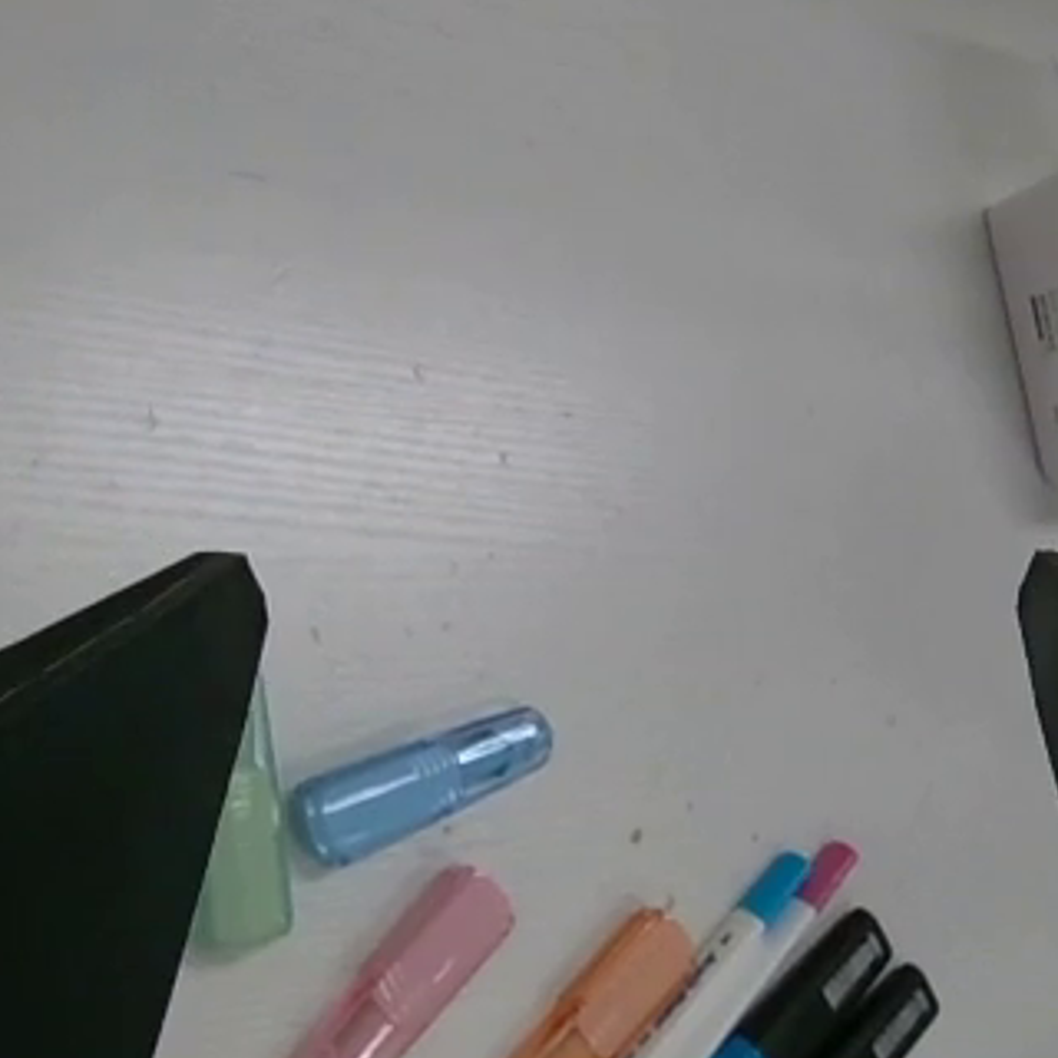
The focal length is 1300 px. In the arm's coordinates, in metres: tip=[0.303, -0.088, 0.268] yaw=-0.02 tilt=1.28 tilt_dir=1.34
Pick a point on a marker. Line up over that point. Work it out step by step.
Marker: at (791, 1029)
Where the gripper would land: (116, 751)
Gap right in the image ≈ 0.230 m
Gap up in the image ≈ -0.083 m
Image right, in the arm's axes = (cos(yaw), sin(yaw)) = (cos(-0.02), sin(-0.02)) = (1.000, -0.020)
Image up, in the arm's axes = (-sin(yaw), cos(yaw)) = (0.020, 1.000)
Move = gap right · image right + gap up · image up = 0.230 · (1.000, -0.020) + (-0.083) · (0.020, 1.000) = (0.228, -0.088) m
New position = tip + move = (0.303, -0.088) + (0.228, -0.088) = (0.531, -0.176) m
Distance to move = √(0.228² + (-0.088)²) = 0.244 m
Already lined up (within 0.02 m)? 0.244 ≥ 0.02, so no
